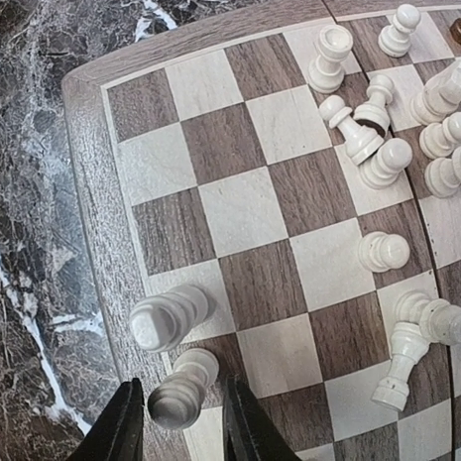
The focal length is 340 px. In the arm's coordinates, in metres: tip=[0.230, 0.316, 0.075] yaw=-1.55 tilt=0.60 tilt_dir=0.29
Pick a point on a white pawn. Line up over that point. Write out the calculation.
White pawn: pixel (174, 405)
Going straight down, the gripper lands at: (183, 396)
Error right in the image ~ 0.000 m
Error up in the image ~ 0.001 m
Image right, in the arm's axes = (cos(yaw), sin(yaw)) = (cos(-1.55), sin(-1.55)) = (0.021, -1.000)
Image up, in the arm's axes = (-sin(yaw), cos(yaw)) = (1.000, 0.021)
Move = error right * image right + error up * image up = 0.000 * (0.021, -1.000) + 0.001 * (1.000, 0.021) = (0.001, 0.000) m
Goal = tip + move = (0.230, 0.316) + (0.001, 0.000) = (0.231, 0.316) m
Distance to move = sqrt(0.001**2 + 0.000**2) = 0.001 m
Already lined up (within 0.02 m)? 0.001 < 0.02, so yes
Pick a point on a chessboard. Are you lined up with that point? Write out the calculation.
Chessboard: pixel (218, 185)
Going straight down, the gripper lands at: (183, 396)
Error right in the image ~ 0.009 m
Error up in the image ~ 0.073 m
Image right, in the arm's axes = (cos(yaw), sin(yaw)) = (cos(-1.55), sin(-1.55)) = (0.021, -1.000)
Image up, in the arm's axes = (-sin(yaw), cos(yaw)) = (1.000, 0.021)
Move = error right * image right + error up * image up = 0.009 * (0.021, -1.000) + 0.073 * (1.000, 0.021) = (0.073, -0.007) m
Goal = tip + move = (0.230, 0.316) + (0.073, -0.007) = (0.303, 0.309) m
Distance to move = sqrt(0.073**2 + (-0.007)**2) = 0.073 m
Lined up (within 0.02 m)? 0.073 >= 0.02, so no
